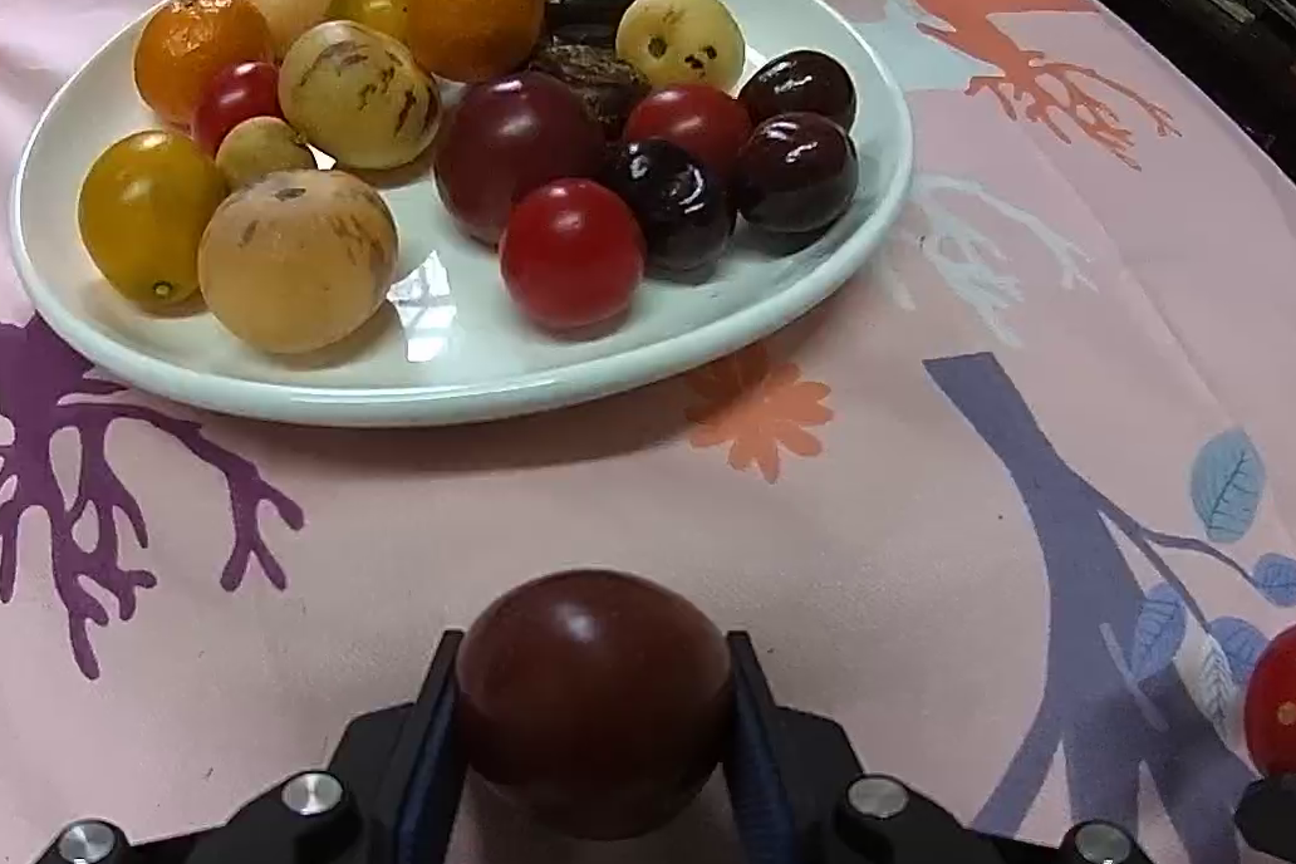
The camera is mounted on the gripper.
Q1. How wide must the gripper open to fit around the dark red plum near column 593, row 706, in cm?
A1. It's about 3.7 centimeters across.

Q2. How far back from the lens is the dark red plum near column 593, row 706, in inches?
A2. 3.7 inches.

